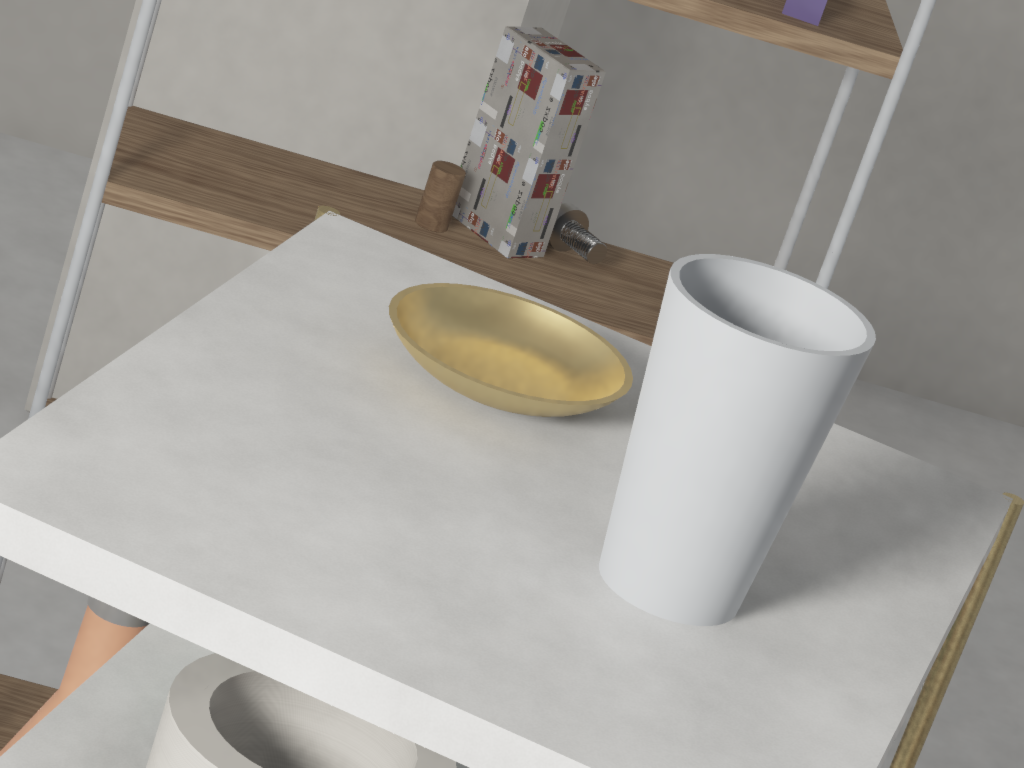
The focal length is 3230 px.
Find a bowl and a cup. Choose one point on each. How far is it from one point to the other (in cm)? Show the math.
Bowl: at (508, 350), depth ≈ 119.0 cm
Cup: at (725, 431), depth ≈ 100.6 cm
Difference across the image ≈ 7.3 cm
Depth difference = 119.0 − 100.6 = 18.4 cm
Distance = √(difference across the image² + depth difference²) = √(7.3² + 18.4²) = 19.8 cm
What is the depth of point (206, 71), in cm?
376.5
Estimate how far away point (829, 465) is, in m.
1.20
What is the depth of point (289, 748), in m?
1.18
